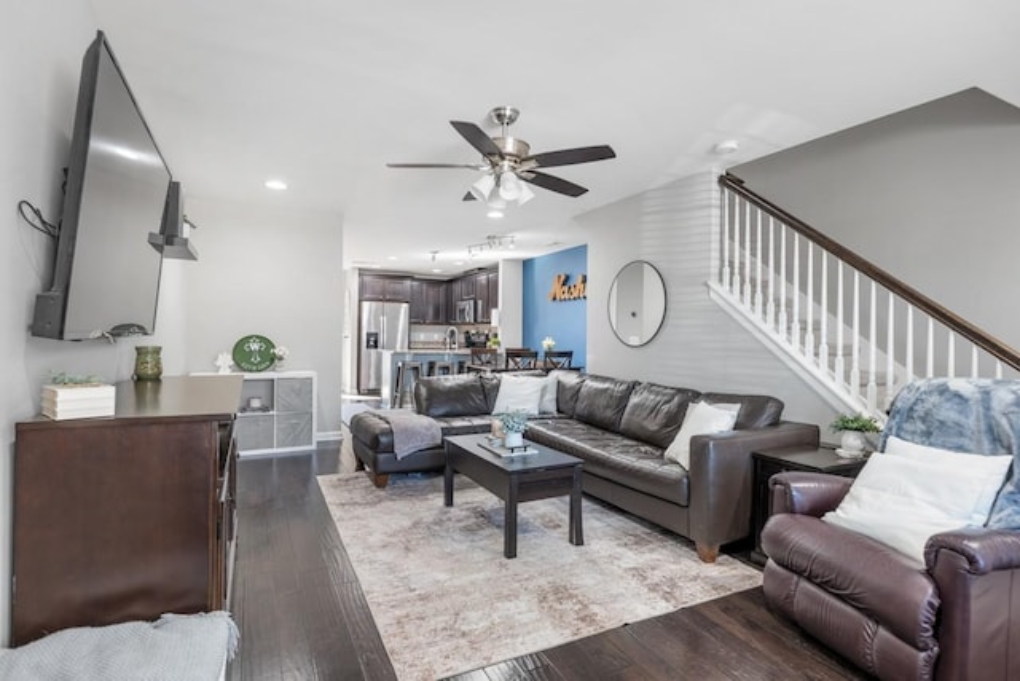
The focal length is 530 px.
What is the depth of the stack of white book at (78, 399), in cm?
149.4
